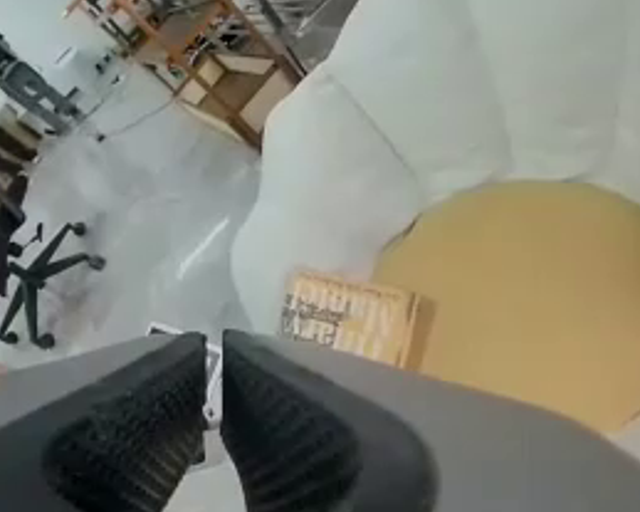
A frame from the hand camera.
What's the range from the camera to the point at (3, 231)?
Looking through the camera, the point at (3, 231) is about 43.7 inches away.
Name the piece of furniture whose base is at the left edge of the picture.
A wheeled office chair
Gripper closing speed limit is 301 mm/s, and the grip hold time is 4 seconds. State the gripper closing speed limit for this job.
301 mm/s
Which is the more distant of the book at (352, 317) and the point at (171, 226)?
Given the book at (352, 317) and the point at (171, 226), the farther one from the lens is the point at (171, 226).
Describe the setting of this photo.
It is an indoor room with a shiny grey floor, seen at a tilt.
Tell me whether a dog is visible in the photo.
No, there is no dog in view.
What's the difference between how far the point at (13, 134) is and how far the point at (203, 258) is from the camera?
Relative to the point at (203, 258), the point at (13, 134) is further back by 70.0 inches.
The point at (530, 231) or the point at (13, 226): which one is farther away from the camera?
Out of the point at (530, 231) and the point at (13, 226), the one further from the camera is the point at (13, 226).
